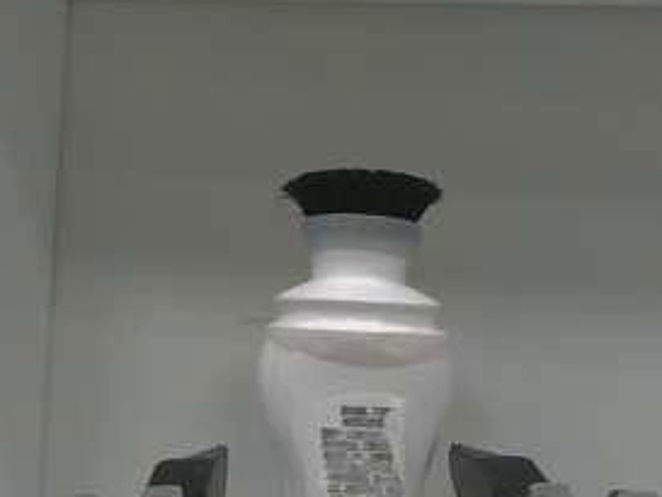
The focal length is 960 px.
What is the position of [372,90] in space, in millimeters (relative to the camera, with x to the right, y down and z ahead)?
(11, -44, 267)

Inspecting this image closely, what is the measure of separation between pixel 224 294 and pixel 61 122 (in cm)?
6.9

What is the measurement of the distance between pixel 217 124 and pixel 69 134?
0.143 feet

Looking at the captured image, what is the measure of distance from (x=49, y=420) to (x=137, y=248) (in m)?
0.056

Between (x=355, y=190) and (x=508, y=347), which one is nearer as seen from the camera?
(x=355, y=190)

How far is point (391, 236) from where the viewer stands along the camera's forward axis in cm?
20.2

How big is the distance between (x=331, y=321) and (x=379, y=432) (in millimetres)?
24

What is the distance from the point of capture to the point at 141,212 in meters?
0.271

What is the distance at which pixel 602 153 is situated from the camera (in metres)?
0.260

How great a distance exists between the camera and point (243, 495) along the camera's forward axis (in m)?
0.266

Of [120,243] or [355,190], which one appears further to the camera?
[120,243]

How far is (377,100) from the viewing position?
0.875 feet

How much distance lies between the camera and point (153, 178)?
0.890 ft

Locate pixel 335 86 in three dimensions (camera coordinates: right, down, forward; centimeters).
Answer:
(0.1, -4.5, 26.8)

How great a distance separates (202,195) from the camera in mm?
270

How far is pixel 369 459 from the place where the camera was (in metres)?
0.192

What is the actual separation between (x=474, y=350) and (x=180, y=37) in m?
0.120

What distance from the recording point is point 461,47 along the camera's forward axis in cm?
26.5

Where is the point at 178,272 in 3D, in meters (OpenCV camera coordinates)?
(-0.043, 0.007, 0.270)

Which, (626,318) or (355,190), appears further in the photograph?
(626,318)

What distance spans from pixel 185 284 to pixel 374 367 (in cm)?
9.3
